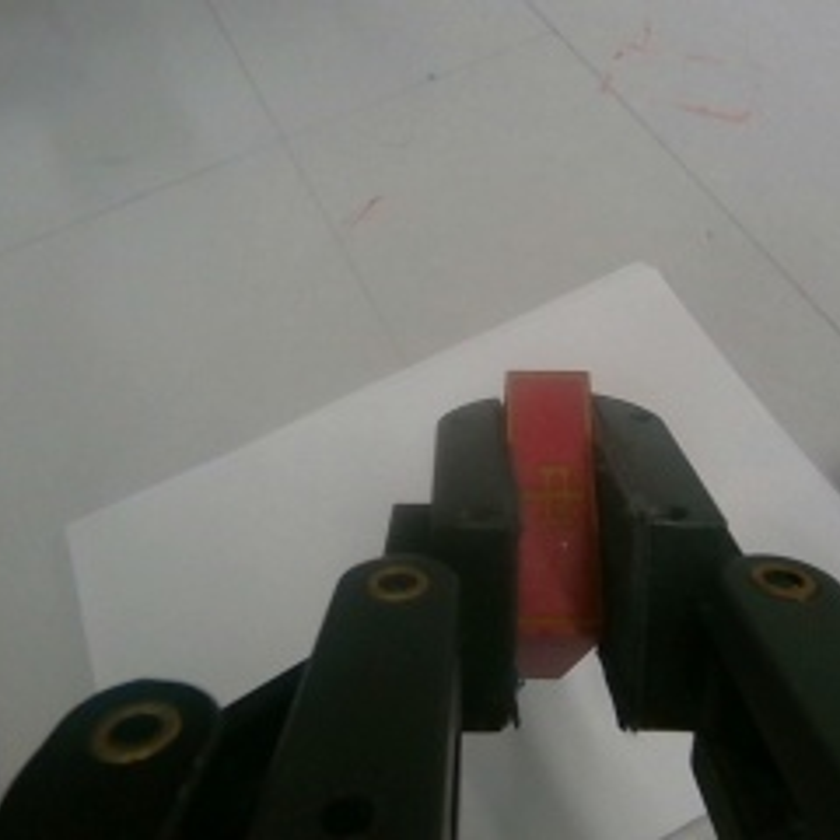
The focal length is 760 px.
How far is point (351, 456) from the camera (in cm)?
17.0
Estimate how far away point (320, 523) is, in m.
0.162
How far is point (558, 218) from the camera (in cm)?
20.0
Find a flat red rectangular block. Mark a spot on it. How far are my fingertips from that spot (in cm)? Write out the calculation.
Where the fingertips would meet: pixel (534, 463), depth ≈ 11.2 cm
Flat red rectangular block: pixel (551, 509), depth ≈ 9.2 cm
Ahead = object depth - fingertip depth = 9.2 - 11.2 = -2.0 cm
Right of the fingertips ≈ 0.0 cm
Down from the fingertips ≈ 0.4 cm
Distance = √(ahead² + right² + down²) = √((-2.0)² + 0.0² + 0.4²) = 2.0 cm
